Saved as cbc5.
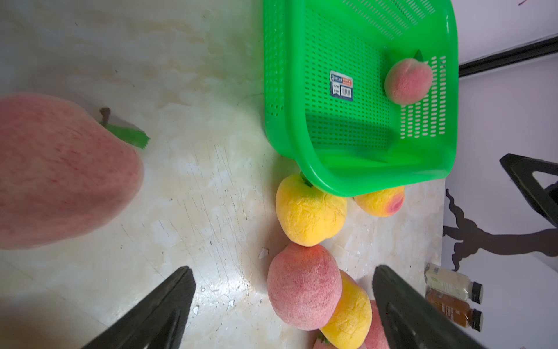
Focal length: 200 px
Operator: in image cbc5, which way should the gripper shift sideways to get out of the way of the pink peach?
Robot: Right.
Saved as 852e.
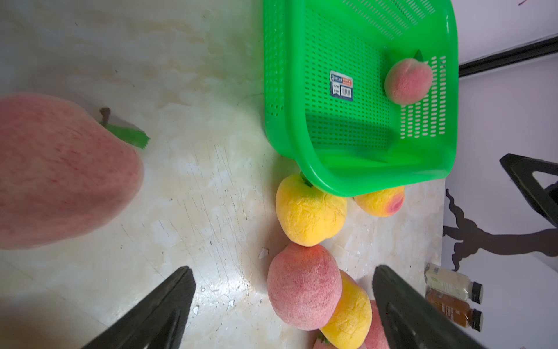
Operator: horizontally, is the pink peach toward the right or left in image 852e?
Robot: Left.
